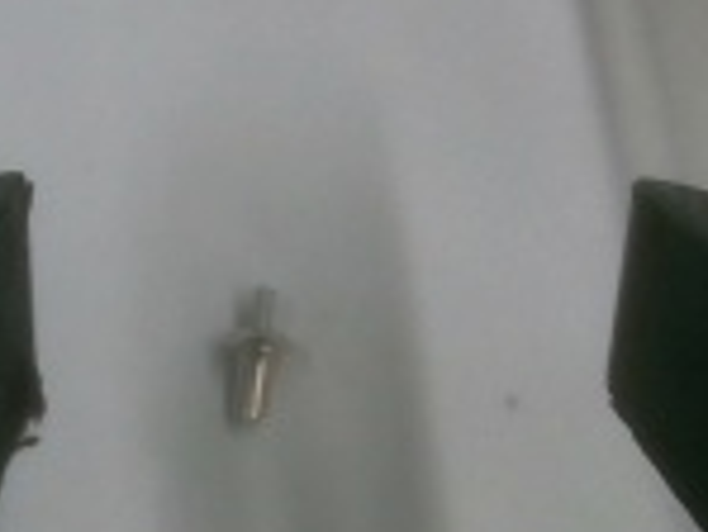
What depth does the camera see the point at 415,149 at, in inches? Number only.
6.0

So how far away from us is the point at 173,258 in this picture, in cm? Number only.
14.3

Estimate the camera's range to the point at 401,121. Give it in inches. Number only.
6.0

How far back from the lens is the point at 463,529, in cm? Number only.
14.4

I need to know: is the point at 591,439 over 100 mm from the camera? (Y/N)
Y

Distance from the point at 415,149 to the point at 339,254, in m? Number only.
0.019

